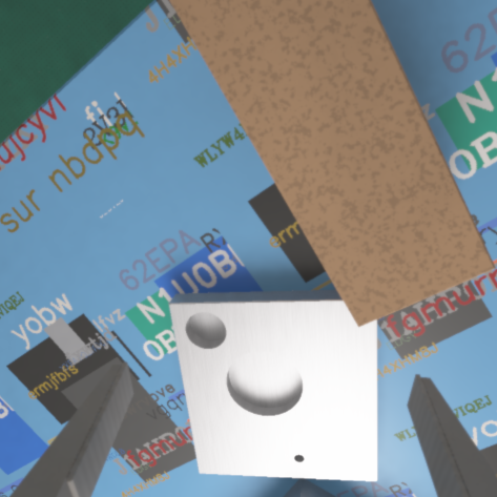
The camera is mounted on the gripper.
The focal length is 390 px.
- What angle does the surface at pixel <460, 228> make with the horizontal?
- ~0 deg
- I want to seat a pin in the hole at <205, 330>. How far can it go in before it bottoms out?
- ~0.8 centimetres
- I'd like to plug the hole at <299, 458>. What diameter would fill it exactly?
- ~0.6 centimetres
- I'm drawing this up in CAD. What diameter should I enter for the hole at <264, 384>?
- ~4.0 centimetres
